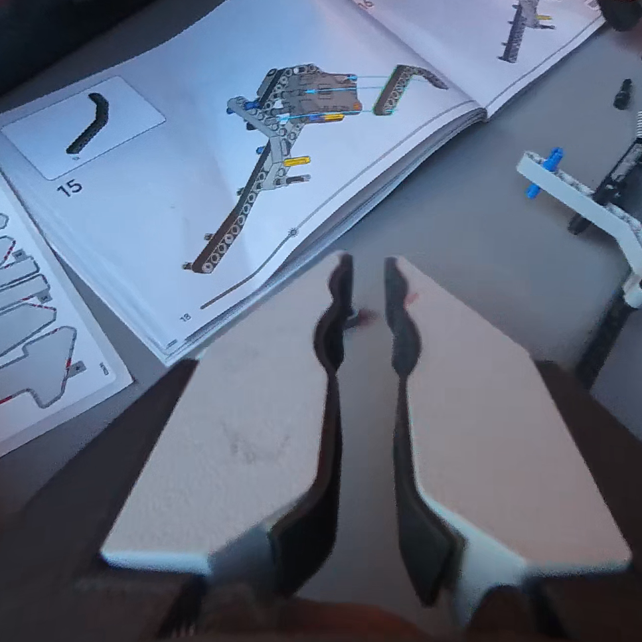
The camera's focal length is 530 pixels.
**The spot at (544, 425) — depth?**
That's 79 mm.

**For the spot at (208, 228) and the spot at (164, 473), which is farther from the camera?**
That's the spot at (208, 228).

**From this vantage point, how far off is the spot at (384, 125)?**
Close to 221 mm.

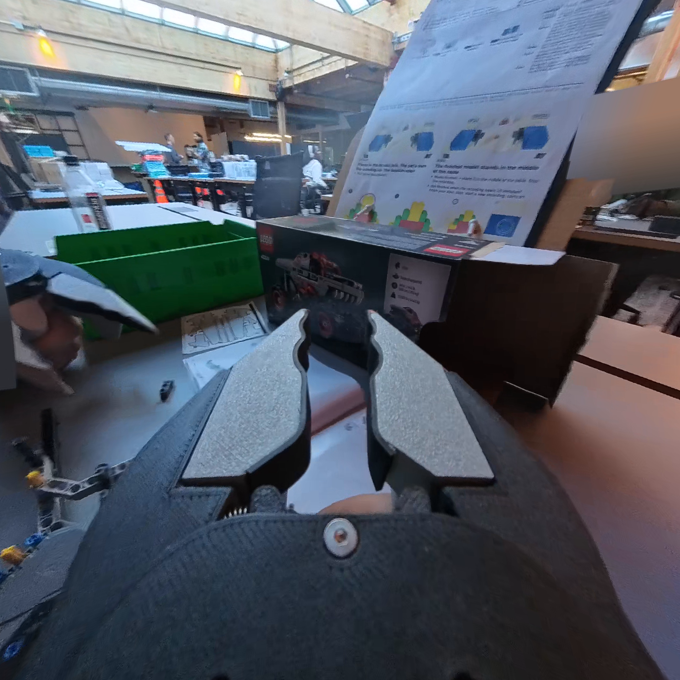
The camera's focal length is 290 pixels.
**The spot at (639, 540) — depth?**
That's 181 mm.

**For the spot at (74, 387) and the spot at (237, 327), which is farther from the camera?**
That's the spot at (237, 327).

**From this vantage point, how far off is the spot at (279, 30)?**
Close to 4481 mm.

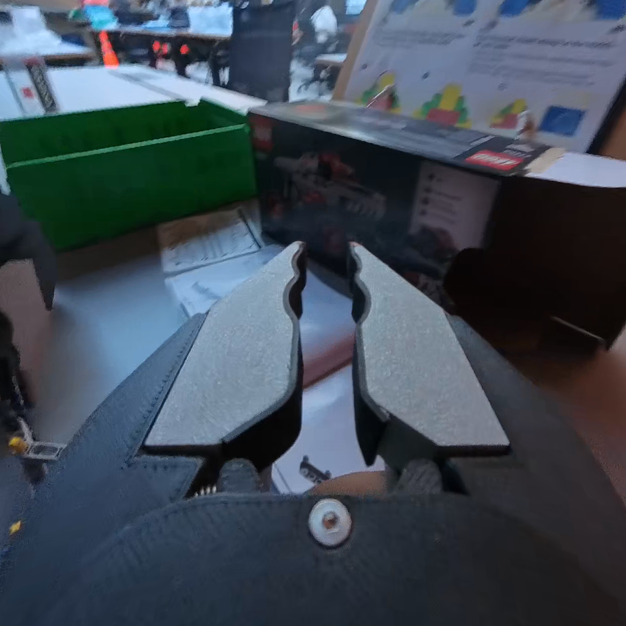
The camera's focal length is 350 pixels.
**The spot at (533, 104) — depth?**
That's 300 mm.

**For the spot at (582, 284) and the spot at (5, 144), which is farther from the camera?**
That's the spot at (5, 144).

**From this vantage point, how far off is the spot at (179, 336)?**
Close to 90 mm.

